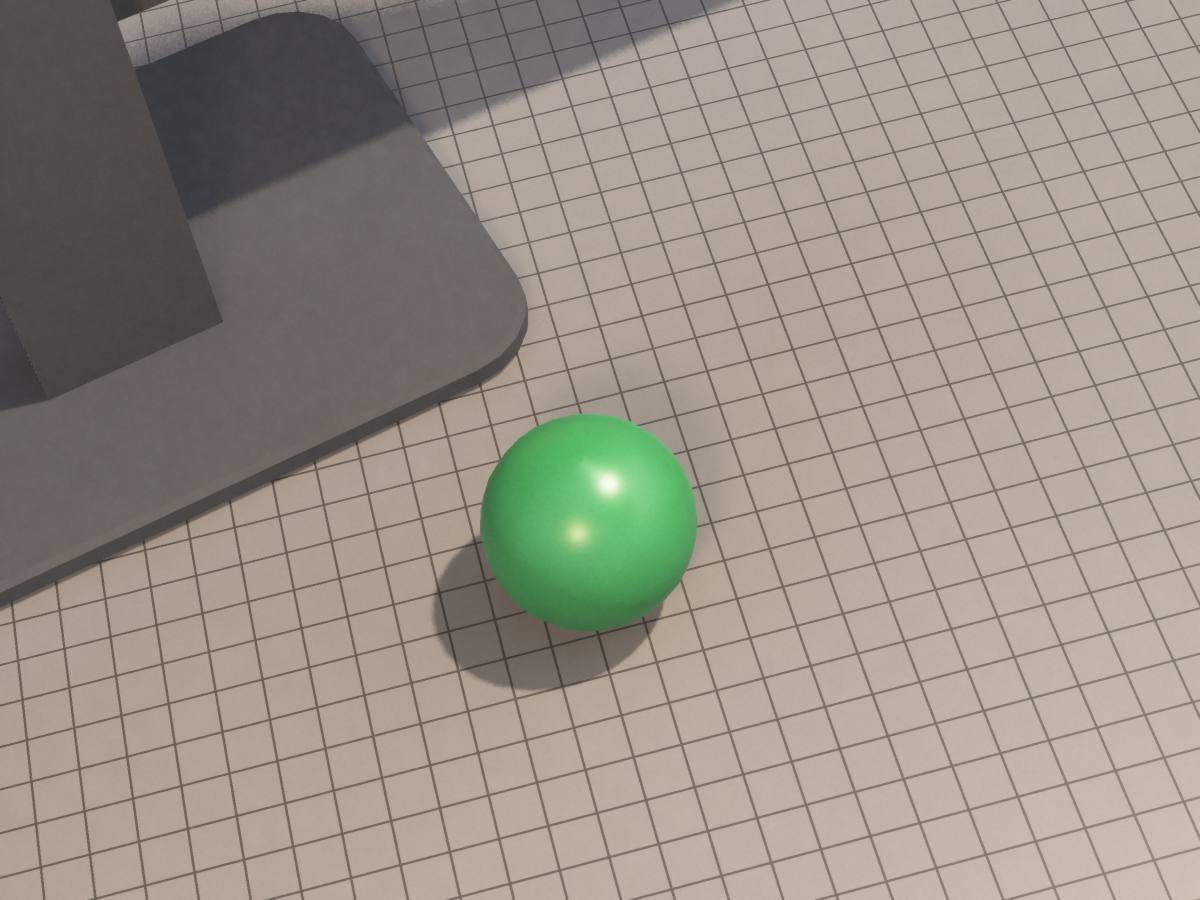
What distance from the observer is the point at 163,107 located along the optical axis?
0.742m

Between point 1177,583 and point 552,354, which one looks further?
point 552,354

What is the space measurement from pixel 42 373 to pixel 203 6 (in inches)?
6.84

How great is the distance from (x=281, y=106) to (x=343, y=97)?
20mm

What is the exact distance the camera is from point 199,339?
684 mm

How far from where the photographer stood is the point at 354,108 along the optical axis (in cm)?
73.4

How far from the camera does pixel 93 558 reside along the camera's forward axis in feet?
2.127

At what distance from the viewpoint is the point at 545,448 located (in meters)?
0.593

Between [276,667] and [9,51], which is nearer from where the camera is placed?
[9,51]

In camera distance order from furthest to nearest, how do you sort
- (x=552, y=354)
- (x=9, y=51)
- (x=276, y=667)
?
(x=552, y=354) → (x=276, y=667) → (x=9, y=51)

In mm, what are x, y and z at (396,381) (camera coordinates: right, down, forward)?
(-58, -20, 668)

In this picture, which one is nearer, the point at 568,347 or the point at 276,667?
the point at 276,667

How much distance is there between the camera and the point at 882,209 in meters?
0.702

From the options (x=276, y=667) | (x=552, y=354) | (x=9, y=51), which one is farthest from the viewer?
(x=552, y=354)

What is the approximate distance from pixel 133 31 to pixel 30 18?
20.5 centimetres

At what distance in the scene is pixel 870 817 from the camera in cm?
58.5

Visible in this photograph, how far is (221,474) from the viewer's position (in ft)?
2.146

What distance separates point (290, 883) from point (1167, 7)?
390 mm

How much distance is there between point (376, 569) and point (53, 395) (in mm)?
113

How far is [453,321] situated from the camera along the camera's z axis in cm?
67.9

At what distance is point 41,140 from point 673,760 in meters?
0.229

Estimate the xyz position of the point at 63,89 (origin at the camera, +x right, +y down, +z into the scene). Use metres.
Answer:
(-0.137, -0.092, 0.597)

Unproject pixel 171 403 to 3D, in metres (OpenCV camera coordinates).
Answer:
(-0.123, -0.013, 0.671)
